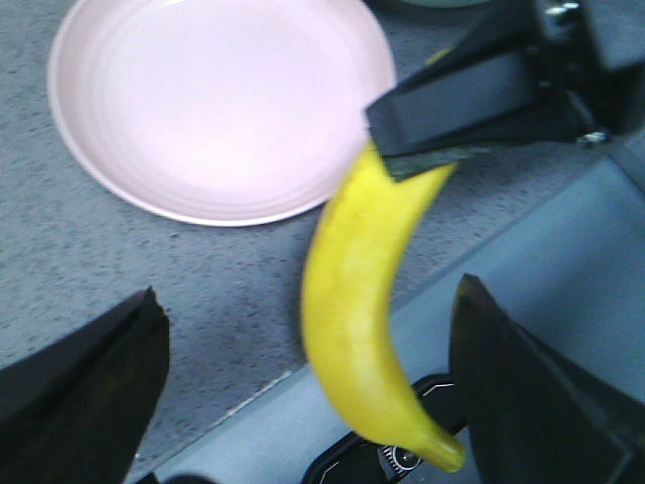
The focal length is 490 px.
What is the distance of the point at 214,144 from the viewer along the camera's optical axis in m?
0.30

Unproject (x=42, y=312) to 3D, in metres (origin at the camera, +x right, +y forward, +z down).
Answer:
(-0.146, 0.259, 0.048)

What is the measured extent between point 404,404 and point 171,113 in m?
0.21

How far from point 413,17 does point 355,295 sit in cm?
22.8

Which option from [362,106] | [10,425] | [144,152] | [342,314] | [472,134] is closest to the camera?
[10,425]

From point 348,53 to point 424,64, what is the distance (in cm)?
5.4

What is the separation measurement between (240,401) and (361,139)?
0.535 feet

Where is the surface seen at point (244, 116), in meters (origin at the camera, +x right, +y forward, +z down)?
(-0.049, 0.308, -0.064)

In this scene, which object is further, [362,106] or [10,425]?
[362,106]

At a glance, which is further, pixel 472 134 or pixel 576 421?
pixel 472 134

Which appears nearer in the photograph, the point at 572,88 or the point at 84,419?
the point at 84,419

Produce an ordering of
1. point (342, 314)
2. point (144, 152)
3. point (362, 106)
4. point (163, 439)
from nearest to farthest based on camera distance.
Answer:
point (342, 314) < point (163, 439) < point (144, 152) < point (362, 106)

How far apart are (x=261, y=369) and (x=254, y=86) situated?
0.17 meters

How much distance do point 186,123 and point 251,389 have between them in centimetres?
16.0

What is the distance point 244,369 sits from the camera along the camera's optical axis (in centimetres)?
25.9

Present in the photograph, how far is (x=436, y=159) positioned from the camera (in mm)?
191

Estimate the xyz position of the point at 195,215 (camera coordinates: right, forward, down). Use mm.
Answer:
(-69, 266, -2)

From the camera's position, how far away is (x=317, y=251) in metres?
0.22

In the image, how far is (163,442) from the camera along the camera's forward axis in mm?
244

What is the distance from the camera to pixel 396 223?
0.676ft

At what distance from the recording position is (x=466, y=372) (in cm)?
10.8

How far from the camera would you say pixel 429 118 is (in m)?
0.18

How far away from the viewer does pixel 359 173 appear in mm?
209
